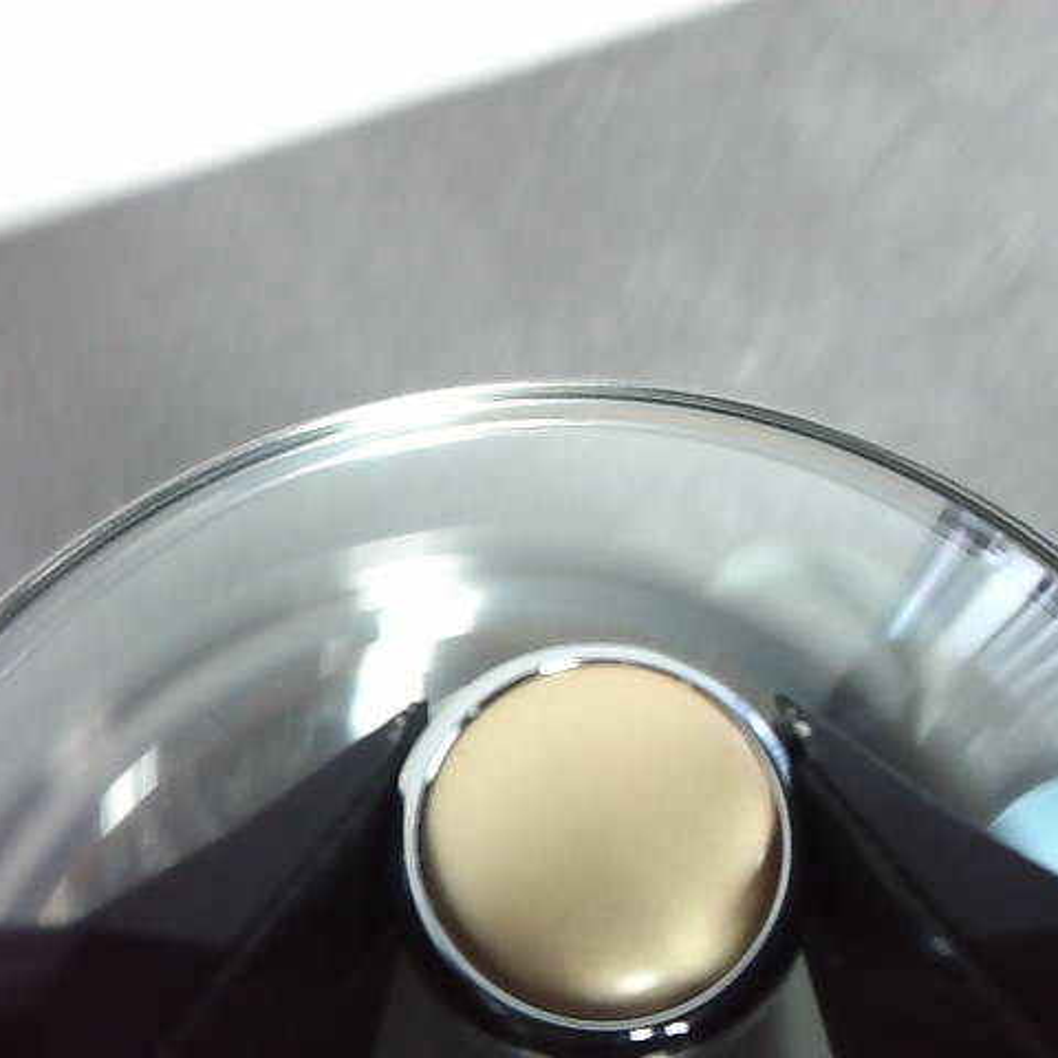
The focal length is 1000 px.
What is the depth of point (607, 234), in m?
0.553
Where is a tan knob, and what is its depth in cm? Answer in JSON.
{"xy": [605, 836], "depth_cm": 9.5}
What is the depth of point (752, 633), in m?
0.179
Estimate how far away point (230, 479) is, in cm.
17.5
